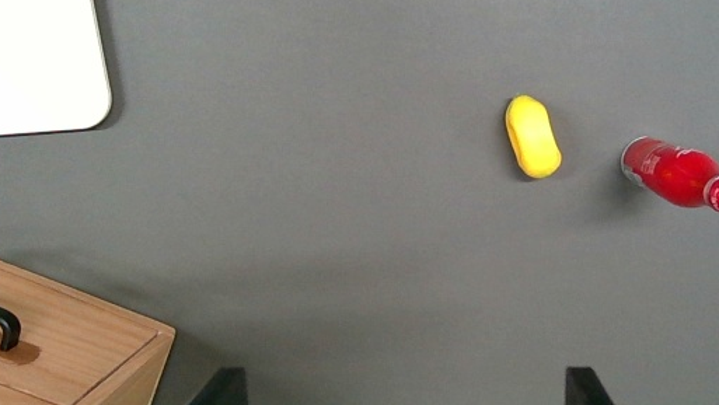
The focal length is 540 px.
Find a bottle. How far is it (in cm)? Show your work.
Location: (684, 177)
Edges: (678, 205), (694, 150)
Span in pixels = √((694 − 678)² + (205 − 150)²) = 57 px
Real span ≈ 5.1 cm
Distance from the camera = focal length × real span ÷ span in pixels = 540 × 5.1 ÷ 57 = 48.3 cm
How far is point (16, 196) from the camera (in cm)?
58.2
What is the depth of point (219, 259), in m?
0.599
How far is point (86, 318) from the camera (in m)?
0.563
